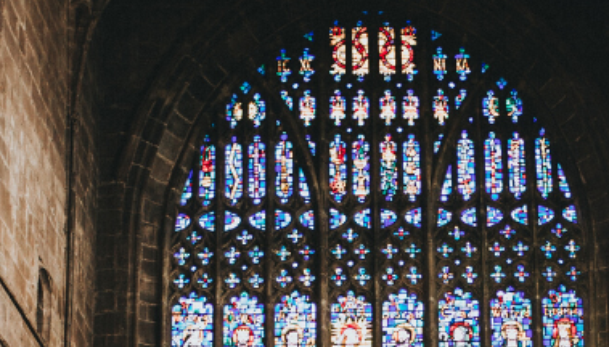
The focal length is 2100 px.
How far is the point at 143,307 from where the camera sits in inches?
1033

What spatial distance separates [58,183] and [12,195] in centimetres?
269

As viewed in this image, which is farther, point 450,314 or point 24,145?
point 450,314

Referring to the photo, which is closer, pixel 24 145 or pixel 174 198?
pixel 24 145

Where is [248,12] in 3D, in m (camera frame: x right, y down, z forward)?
(-0.73, -2.09, 27.23)

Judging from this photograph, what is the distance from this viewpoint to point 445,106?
90.2 ft

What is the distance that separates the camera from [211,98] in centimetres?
2721

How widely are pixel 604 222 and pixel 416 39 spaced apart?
11.8ft

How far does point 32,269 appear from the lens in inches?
872

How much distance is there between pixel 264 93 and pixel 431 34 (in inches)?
92.9

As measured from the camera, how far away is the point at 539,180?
27040 mm

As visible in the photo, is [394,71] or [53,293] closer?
[53,293]

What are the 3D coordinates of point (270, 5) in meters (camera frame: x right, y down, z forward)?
(-0.44, -2.18, 27.31)

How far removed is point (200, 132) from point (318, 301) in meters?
2.69

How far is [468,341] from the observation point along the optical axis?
26526 mm

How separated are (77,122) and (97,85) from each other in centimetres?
156

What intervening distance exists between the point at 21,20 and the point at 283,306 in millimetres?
6436

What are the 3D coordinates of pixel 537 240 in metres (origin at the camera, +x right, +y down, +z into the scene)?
(2.98, 0.85, 26.78)

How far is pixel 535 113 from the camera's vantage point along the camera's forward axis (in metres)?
27.2

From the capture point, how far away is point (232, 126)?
27402mm

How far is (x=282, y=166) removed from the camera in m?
27.3
